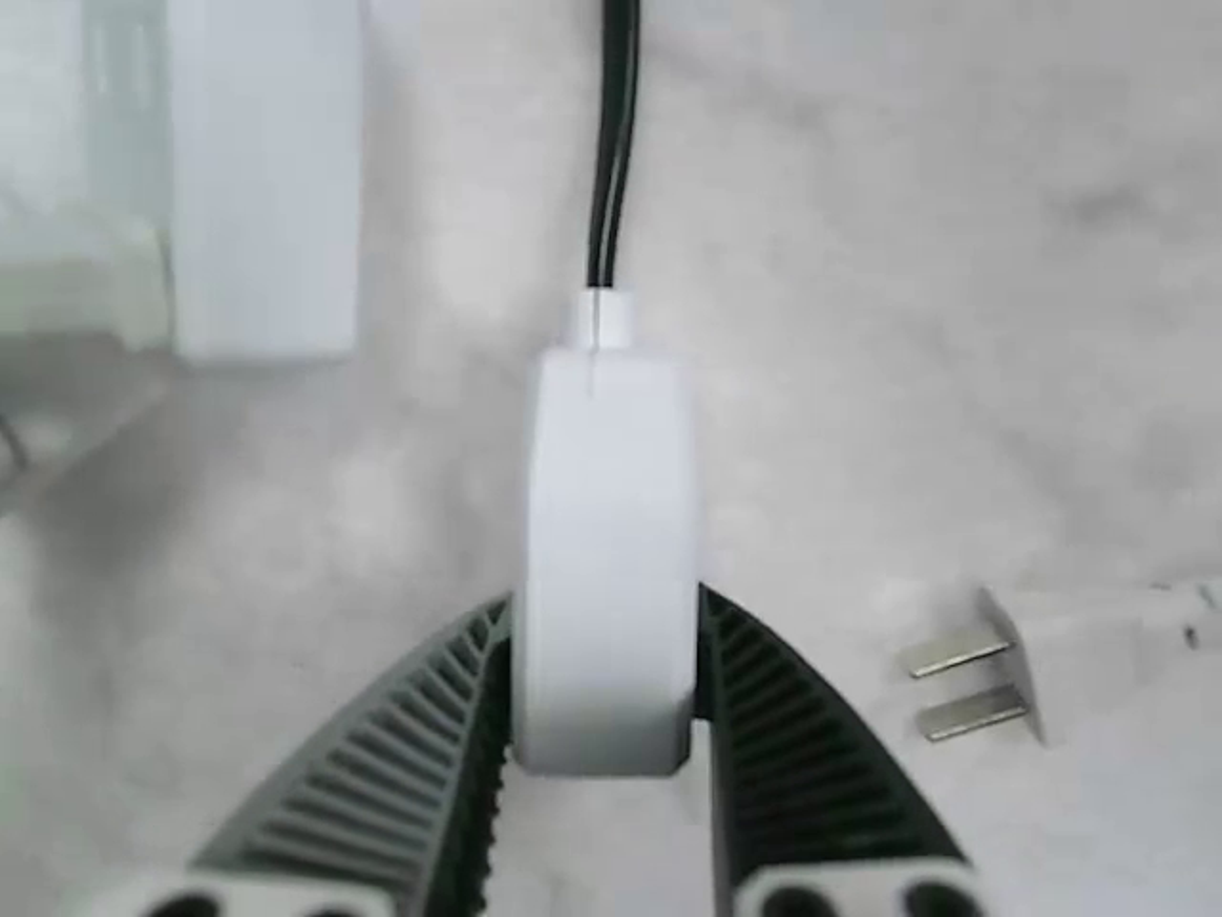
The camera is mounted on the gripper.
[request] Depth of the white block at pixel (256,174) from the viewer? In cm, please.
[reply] 9
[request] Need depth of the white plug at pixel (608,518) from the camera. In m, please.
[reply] 0.10
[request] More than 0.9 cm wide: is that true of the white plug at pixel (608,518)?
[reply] Yes
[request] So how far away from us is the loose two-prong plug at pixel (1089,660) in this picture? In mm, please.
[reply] 126
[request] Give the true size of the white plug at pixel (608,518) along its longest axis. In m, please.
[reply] 0.06
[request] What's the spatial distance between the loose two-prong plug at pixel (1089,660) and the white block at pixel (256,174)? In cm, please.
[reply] 13
